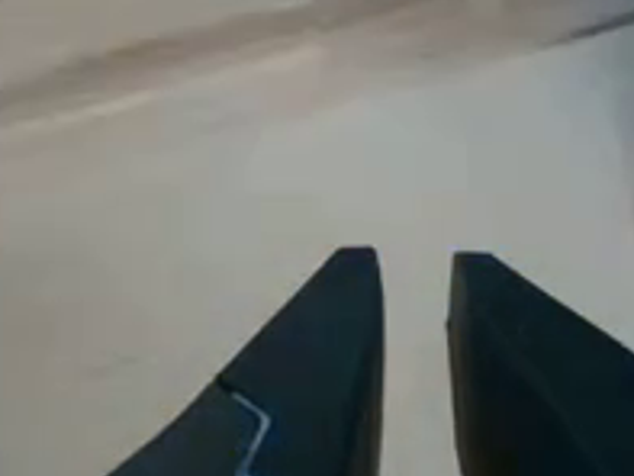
The picture puts the surface at <236, 127> at a depth of 16.0 centimetres.
In camera coordinates, the surface at <175, 172> has a depth of 15.5 centimetres.
The depth of the surface at <487, 213> exceeds that of the surface at <252, 94> by 2.6 centimetres.
